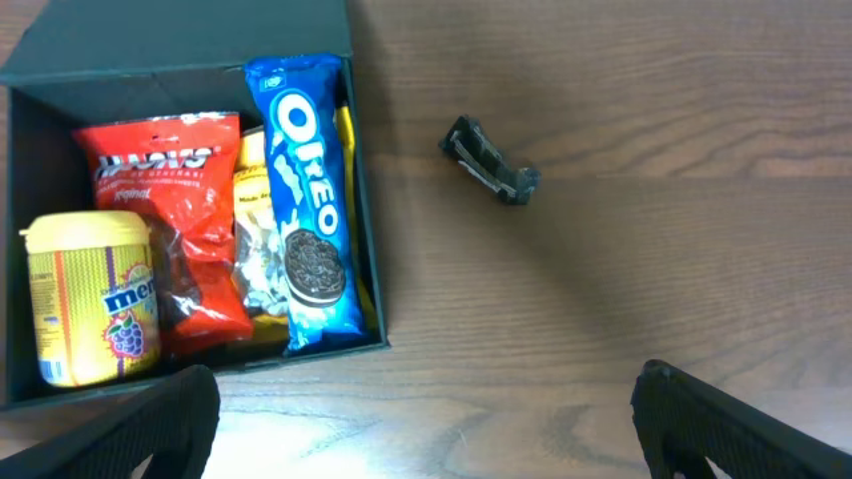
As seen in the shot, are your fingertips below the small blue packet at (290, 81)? yes
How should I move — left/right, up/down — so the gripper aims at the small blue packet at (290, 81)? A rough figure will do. left 78 mm / up 49 mm
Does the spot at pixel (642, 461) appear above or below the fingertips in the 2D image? below
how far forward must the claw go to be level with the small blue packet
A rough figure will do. 195 mm
